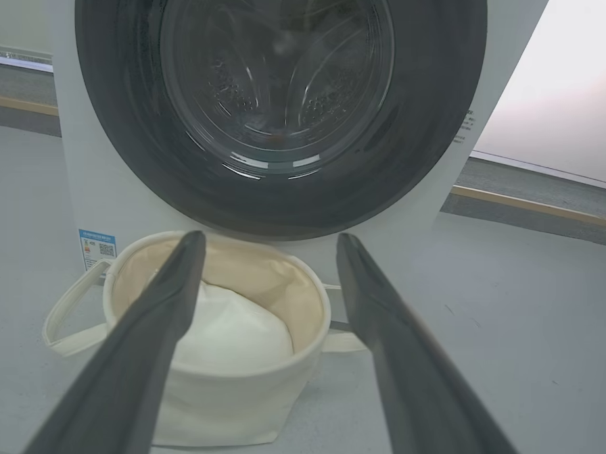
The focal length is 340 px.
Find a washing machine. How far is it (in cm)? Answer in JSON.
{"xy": [276, 96], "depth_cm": 49.9}
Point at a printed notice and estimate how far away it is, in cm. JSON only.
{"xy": [96, 242], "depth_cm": 63.6}
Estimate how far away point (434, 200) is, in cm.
52.5
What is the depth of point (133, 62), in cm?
43.0
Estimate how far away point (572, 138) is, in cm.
144.8
